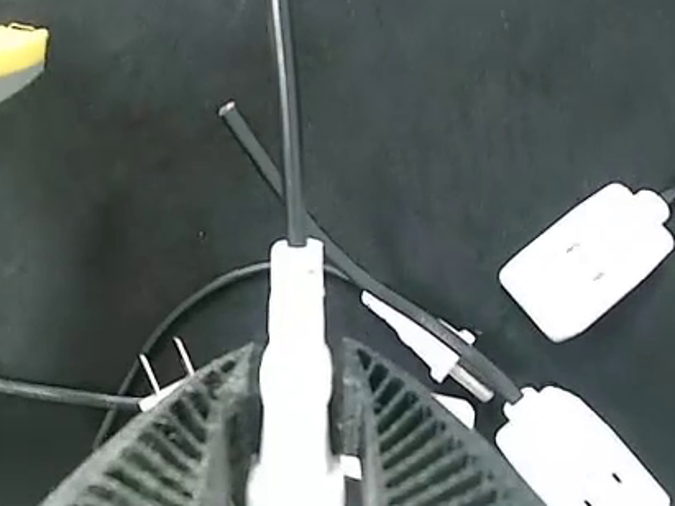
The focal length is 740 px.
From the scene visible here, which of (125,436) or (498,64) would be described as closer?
(125,436)

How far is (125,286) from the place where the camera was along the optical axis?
260mm

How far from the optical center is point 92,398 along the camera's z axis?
0.834 feet

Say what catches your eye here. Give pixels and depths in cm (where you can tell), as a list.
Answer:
- black cord (283, 82)
- white two-prong plug (296, 452): 12.1 cm

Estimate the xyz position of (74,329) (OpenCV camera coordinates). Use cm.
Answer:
(-9.1, 2.7, 25.9)

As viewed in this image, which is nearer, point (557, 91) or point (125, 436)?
point (125, 436)

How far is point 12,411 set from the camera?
25.6 centimetres

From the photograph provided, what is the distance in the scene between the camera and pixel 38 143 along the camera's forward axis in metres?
0.267

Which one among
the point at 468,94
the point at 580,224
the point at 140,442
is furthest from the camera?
the point at 468,94

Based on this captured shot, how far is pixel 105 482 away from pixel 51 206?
189mm

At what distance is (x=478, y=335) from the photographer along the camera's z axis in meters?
0.256

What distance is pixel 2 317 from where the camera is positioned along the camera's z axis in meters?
0.260

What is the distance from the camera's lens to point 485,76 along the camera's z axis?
26.7cm

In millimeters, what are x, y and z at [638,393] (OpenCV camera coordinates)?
(102, 48, 252)

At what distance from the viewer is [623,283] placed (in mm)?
240

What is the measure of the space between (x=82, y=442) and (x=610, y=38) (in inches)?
9.13

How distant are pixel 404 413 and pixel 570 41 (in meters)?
0.196

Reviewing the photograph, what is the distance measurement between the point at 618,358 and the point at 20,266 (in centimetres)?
20.9
